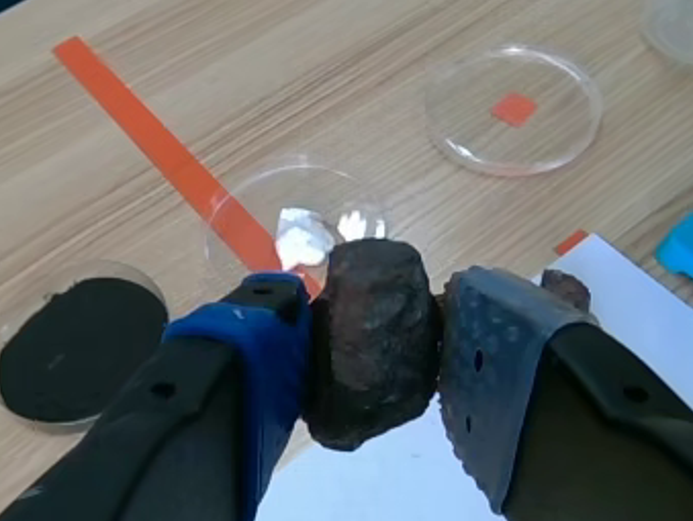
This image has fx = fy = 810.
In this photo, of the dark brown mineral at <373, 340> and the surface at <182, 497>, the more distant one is the dark brown mineral at <373, 340>.
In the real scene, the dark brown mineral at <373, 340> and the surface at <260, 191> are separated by thirty centimetres, point to point.
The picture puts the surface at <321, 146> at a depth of forty-four centimetres.
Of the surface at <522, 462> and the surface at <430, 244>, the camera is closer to the surface at <522, 462>.
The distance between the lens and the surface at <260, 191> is forty-two centimetres.
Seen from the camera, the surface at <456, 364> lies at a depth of thirteen centimetres.
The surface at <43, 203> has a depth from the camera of forty-three centimetres.
